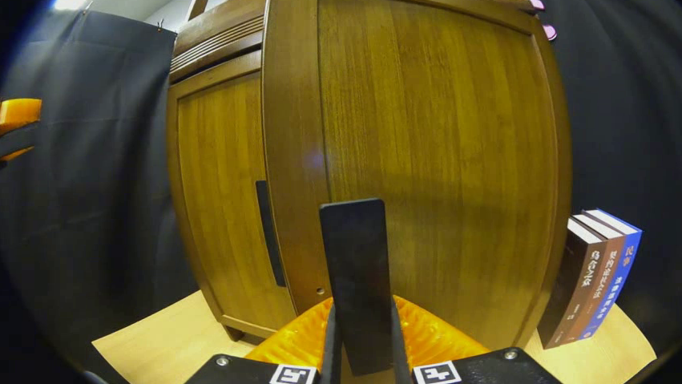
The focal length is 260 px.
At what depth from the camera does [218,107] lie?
313 millimetres

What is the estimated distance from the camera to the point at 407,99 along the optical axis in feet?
0.554

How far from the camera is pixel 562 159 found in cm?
20.2

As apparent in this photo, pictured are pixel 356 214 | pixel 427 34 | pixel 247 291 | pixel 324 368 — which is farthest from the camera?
pixel 247 291

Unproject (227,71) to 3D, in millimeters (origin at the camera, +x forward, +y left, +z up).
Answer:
(293, 160, 184)

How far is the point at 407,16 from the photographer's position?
6.08 inches

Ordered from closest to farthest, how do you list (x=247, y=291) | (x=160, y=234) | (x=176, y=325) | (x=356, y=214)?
1. (x=356, y=214)
2. (x=247, y=291)
3. (x=176, y=325)
4. (x=160, y=234)

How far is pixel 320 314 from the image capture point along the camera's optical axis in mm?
126

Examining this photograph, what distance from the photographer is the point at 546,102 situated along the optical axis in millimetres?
190

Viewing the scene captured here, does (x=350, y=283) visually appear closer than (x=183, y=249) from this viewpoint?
Yes

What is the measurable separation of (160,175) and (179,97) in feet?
2.163

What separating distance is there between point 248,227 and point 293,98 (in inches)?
9.79

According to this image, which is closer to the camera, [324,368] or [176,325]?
[324,368]

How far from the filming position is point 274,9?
137 mm

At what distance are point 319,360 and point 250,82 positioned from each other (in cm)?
32.8

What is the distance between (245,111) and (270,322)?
402 mm

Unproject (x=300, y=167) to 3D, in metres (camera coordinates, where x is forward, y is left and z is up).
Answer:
(0.163, 0.026, 0.018)

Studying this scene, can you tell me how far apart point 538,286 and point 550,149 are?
7.51 inches

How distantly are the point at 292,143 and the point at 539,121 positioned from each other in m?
0.238

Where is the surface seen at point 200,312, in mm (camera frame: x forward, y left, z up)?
(623, 434, -420)

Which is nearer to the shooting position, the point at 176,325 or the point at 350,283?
the point at 350,283

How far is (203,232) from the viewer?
383 mm

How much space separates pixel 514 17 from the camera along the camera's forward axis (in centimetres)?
16.2
